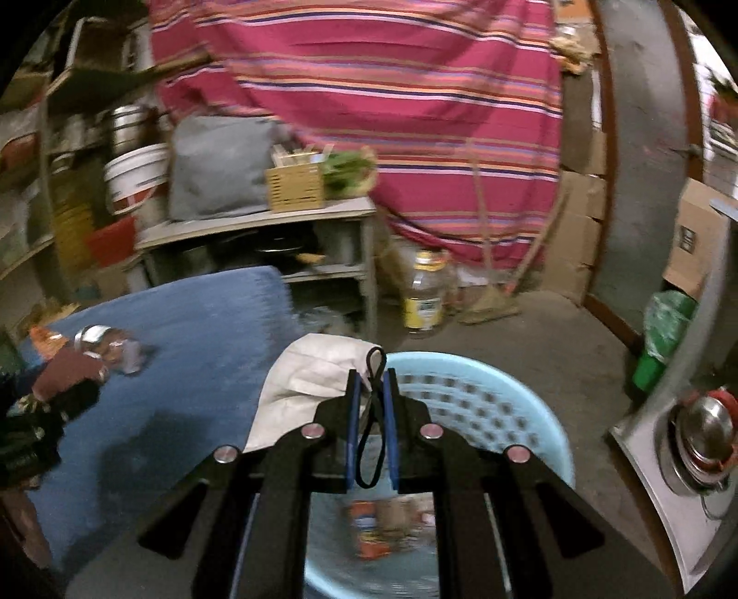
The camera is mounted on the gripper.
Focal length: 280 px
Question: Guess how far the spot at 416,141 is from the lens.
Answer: 1038 millimetres

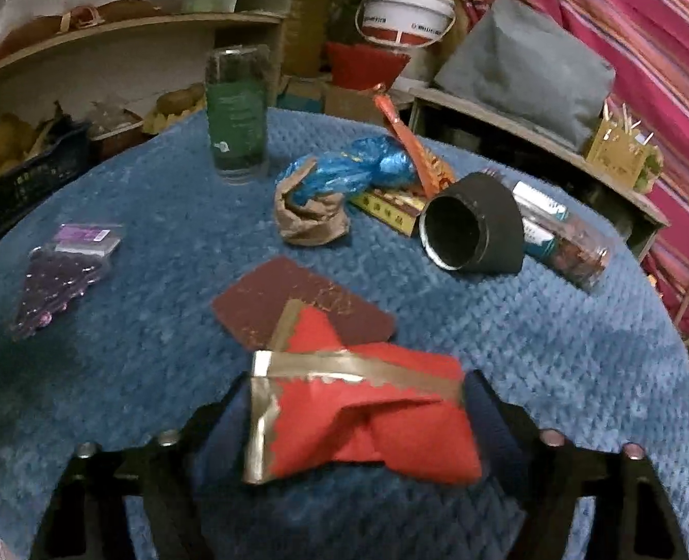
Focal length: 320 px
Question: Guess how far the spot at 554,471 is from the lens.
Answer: 51 millimetres

